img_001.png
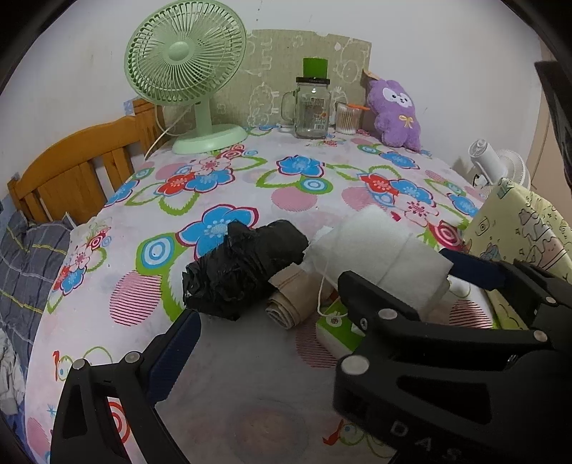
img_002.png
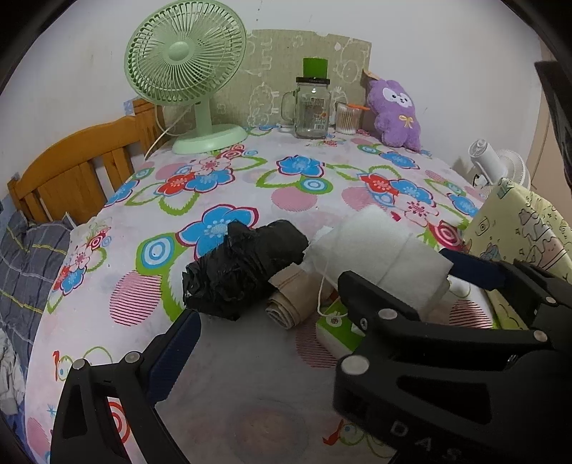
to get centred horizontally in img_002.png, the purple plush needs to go left.
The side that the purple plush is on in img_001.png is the right.
